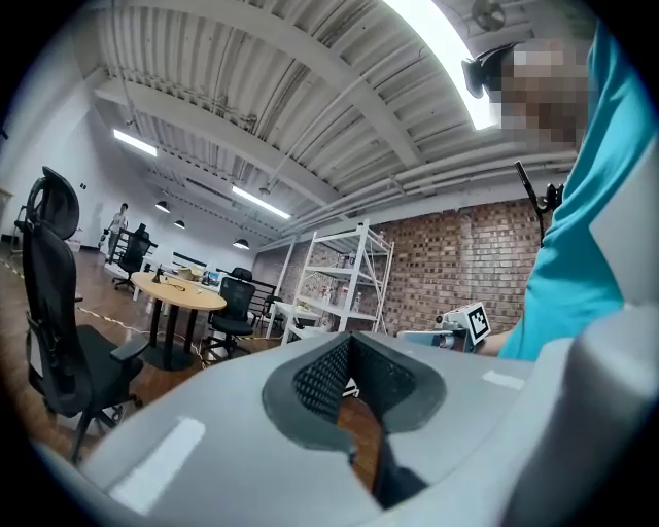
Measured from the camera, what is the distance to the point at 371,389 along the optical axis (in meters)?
0.07

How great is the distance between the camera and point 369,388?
3.00 inches

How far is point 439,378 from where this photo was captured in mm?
47

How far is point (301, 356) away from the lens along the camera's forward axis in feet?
0.23

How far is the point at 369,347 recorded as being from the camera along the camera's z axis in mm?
82

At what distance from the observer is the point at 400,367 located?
2.40 inches

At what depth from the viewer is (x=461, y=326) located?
0.25m

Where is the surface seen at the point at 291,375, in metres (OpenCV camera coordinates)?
(-0.016, 0.050, 0.055)

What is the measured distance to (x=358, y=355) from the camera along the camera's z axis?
0.291 feet

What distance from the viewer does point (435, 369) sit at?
0.175 ft
